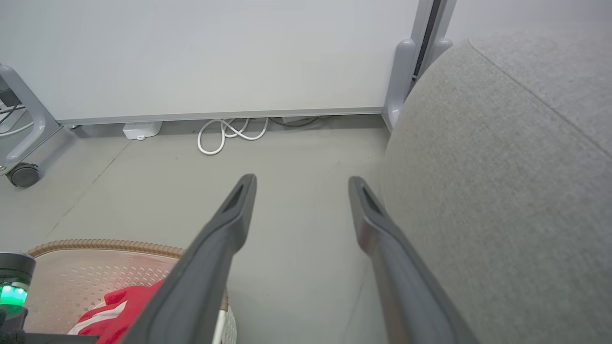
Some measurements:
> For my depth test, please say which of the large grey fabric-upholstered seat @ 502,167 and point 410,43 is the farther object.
Point 410,43 is further.
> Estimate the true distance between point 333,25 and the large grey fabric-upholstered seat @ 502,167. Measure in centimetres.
Roughly 44.4 cm in a straight line.
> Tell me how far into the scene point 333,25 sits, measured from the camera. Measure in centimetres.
Approximately 46.8 cm.
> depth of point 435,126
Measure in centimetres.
Looks like 21.2 cm.
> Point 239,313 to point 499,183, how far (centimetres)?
Close to 37.8 cm.
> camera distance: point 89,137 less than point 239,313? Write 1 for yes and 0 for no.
0
